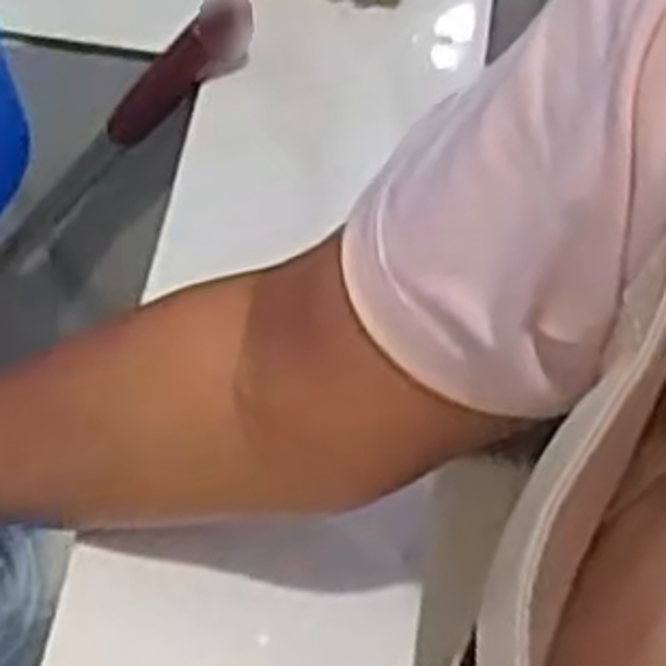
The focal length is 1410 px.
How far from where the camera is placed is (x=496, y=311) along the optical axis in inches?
13.81

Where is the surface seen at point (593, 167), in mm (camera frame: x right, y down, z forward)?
(56, -36, 306)

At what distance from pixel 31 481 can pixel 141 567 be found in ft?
0.176

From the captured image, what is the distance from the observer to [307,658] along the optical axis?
1.676 feet

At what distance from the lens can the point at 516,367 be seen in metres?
0.365

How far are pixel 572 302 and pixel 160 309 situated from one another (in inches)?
7.59

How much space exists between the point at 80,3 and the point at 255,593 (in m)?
0.308

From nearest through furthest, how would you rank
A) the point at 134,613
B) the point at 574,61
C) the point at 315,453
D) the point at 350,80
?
1. the point at 574,61
2. the point at 315,453
3. the point at 134,613
4. the point at 350,80

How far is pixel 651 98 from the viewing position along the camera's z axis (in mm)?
287

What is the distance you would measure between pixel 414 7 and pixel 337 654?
32.9 centimetres

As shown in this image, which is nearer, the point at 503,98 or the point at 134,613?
the point at 503,98

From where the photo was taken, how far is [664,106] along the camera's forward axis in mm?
286

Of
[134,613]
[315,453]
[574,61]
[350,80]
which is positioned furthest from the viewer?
[350,80]

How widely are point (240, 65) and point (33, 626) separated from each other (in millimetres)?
432

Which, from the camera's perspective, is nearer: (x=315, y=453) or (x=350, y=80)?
(x=315, y=453)

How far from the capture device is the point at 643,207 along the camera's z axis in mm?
300

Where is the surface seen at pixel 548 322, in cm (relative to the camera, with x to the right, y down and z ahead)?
(5.2, -0.3, 34.7)

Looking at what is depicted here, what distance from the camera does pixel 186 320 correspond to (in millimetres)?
472

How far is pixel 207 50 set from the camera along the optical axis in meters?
0.641

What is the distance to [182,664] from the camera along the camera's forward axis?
0.513 m

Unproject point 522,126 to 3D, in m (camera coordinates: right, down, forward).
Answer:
(0.044, -0.048, 0.328)

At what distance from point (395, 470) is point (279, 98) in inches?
11.22
